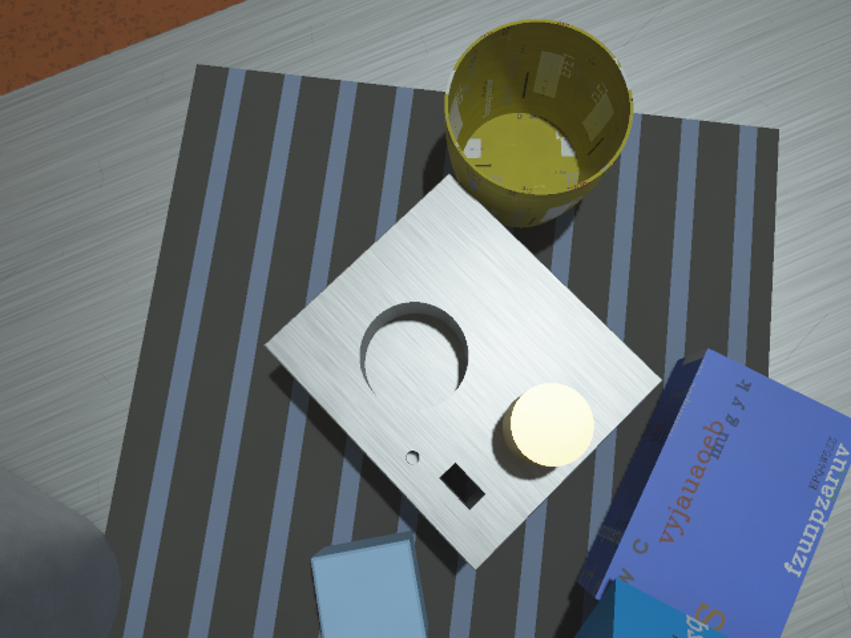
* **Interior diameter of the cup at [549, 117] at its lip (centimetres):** 7.1
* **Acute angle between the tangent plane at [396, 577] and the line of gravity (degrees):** 90
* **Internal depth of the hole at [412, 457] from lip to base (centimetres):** 0.8
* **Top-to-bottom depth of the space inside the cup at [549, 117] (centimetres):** 6.5
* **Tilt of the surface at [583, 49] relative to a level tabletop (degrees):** 88
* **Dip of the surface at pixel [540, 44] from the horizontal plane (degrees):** 87
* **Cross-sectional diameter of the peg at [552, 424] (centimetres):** 2.8
